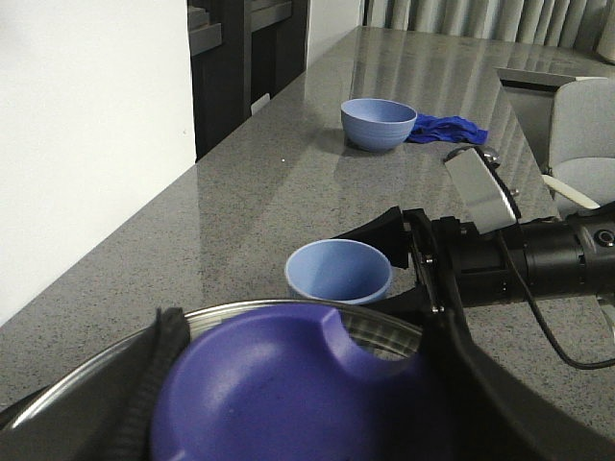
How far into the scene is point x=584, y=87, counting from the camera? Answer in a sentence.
Its depth is about 1356 mm.

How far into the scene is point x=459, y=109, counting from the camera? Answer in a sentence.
Its depth is about 1194 mm.

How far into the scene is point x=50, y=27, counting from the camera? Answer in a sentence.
Its depth is about 435 mm.

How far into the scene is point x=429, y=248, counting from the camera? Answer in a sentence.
Its depth is about 369 mm.

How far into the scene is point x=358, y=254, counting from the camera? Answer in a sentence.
Its depth is about 405 mm.

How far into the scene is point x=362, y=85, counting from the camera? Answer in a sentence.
Its depth is about 1323 mm.

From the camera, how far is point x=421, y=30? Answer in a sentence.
It's about 2285 mm away.

